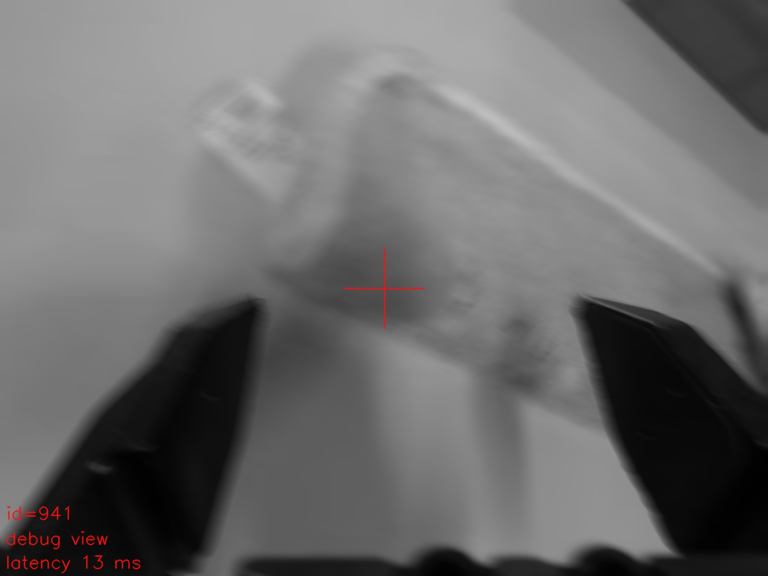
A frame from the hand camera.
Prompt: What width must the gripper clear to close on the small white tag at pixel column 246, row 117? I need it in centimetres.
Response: Approximately 3.0 cm.

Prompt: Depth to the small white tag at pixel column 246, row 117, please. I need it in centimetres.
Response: Approximately 13.3 cm.

